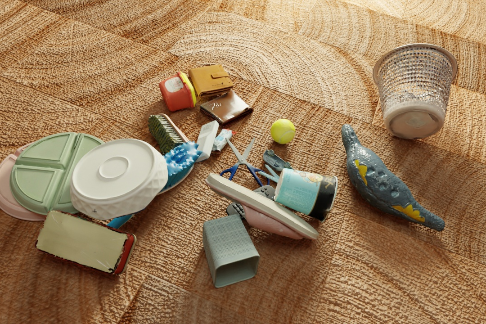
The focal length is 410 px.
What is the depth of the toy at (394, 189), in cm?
100.2
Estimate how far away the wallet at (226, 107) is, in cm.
114.3
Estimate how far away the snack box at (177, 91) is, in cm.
112.7
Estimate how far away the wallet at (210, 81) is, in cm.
119.8
